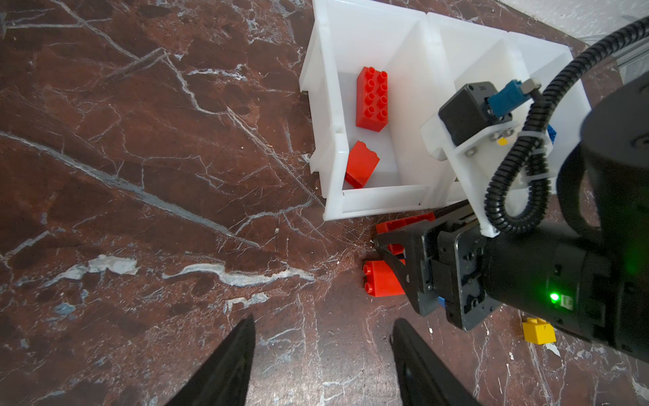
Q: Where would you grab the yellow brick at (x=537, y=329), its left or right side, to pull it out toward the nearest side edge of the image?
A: right
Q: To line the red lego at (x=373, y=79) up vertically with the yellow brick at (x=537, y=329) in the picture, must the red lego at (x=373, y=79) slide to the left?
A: no
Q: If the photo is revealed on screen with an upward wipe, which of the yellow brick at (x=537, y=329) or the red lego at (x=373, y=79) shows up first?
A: the yellow brick
